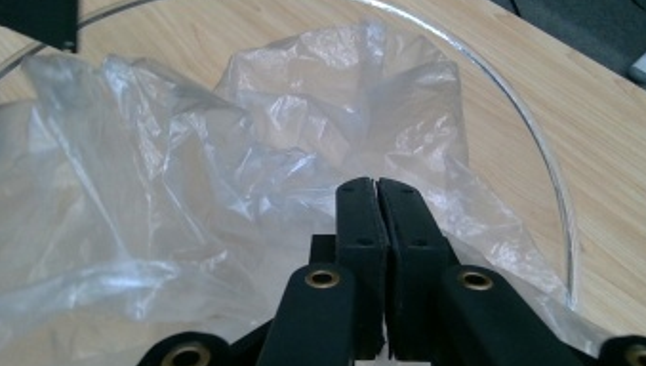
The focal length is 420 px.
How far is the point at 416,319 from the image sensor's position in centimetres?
7.6

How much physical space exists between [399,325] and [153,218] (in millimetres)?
149

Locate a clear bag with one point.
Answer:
(172,164)

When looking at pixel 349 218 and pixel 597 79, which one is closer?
pixel 349 218

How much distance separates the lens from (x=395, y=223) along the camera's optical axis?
0.281 feet

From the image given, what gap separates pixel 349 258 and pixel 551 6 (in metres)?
1.719

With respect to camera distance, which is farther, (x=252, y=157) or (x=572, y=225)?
(x=572, y=225)

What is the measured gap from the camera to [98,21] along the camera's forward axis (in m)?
0.370

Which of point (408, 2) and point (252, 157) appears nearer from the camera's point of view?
point (252, 157)

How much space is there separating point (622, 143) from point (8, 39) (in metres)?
0.506

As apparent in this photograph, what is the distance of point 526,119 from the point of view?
1.046 feet

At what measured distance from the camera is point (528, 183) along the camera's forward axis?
289 mm

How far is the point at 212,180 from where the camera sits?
19.1 cm

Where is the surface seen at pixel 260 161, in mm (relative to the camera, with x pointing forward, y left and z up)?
(191, 29, 10)

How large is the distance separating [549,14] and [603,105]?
1.344 metres

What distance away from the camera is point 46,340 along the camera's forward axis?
0.750 ft

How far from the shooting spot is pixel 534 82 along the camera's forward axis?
13.44 inches

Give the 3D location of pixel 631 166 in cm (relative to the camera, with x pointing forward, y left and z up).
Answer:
(29.8, -23.1, 1.2)
